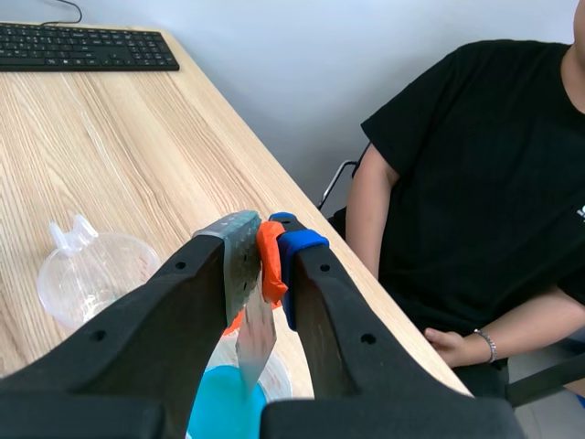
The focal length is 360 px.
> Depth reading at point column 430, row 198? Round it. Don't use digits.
sixty-four centimetres
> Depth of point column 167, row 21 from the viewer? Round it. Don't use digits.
seventy-five centimetres
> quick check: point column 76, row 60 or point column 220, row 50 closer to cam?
point column 76, row 60
